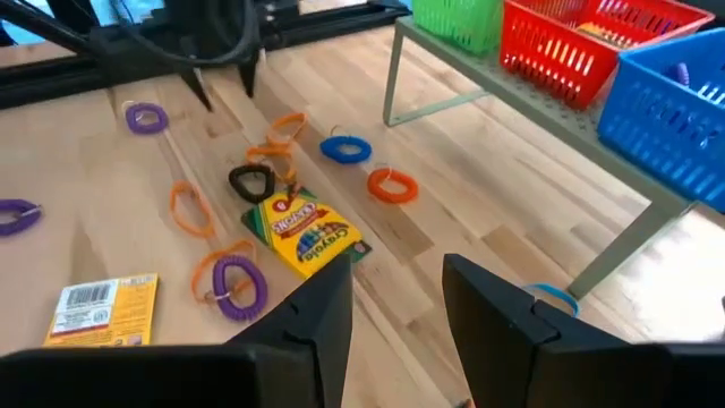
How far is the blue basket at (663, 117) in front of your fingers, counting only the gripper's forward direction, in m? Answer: Measured along the approach axis, the fingertips are short of the blue basket at (663, 117) by 0.131 meters.
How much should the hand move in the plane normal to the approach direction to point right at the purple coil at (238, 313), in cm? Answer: Aligning the claw with the purple coil at (238, 313) in the tool frame takes 11.7 centimeters to the left and 13.1 centimeters down.
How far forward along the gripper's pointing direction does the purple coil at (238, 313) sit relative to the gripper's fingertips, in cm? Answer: The axial distance from the jaws to the purple coil at (238, 313) is 14.7 centimeters.
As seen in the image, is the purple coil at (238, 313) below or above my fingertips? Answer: The purple coil at (238, 313) appears below the fingertips in the image.
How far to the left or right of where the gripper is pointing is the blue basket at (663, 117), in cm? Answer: The lateral move that lines the hand up with the blue basket at (663, 117) is 16.9 centimeters to the right.
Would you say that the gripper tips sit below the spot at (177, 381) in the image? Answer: No.
